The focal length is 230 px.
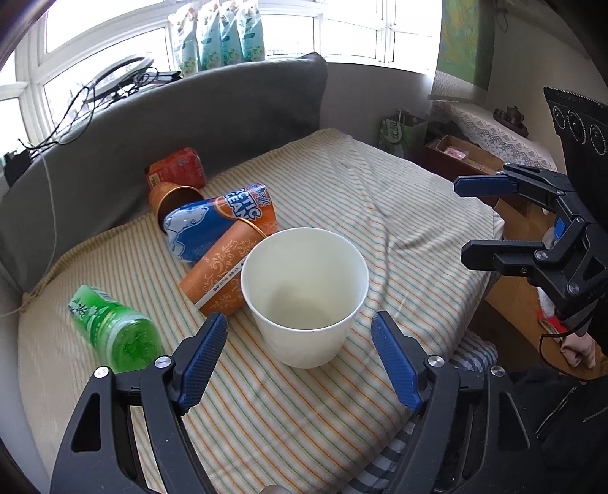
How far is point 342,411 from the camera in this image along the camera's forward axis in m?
0.153

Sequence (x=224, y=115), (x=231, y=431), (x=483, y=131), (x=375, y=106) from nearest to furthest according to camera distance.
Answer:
1. (x=231, y=431)
2. (x=224, y=115)
3. (x=375, y=106)
4. (x=483, y=131)

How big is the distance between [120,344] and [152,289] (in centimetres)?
10.9

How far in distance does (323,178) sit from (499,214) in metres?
0.650

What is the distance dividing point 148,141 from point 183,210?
211mm

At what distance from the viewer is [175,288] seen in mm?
239

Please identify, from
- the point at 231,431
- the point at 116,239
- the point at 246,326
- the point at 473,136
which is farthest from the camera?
the point at 473,136

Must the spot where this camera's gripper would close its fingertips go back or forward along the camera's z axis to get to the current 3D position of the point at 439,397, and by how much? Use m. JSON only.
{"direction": "back", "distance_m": 0.077}

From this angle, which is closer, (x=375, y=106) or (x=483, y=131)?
(x=375, y=106)

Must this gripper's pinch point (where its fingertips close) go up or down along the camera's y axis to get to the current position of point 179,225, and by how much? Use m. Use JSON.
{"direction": "up", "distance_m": 0.063}

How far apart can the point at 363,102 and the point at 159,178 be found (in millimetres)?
598

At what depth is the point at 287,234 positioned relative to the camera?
15.5 centimetres

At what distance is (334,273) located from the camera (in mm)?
170

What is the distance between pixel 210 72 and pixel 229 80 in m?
0.042

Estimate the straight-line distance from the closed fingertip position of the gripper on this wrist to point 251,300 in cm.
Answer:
3.1

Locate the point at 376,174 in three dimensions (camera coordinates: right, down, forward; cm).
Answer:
(13.1, -13.4, 37.2)

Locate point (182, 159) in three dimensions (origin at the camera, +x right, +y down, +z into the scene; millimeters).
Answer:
(-194, -154, 328)

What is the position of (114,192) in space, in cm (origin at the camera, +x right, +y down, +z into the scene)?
(-32.6, -10.5, 30.5)

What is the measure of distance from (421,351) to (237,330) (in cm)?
16.9

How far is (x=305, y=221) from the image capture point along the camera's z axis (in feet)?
0.994

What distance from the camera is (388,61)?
4.397ft

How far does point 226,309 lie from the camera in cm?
18.9

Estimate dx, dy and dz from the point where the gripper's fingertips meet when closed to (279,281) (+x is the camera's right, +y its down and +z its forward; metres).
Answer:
(-0.016, -0.013, 0.045)

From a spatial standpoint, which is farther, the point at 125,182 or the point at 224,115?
the point at 224,115

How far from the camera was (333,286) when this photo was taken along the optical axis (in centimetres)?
17.8

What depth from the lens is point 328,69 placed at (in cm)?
44.1

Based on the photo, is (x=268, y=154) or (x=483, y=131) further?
(x=483, y=131)
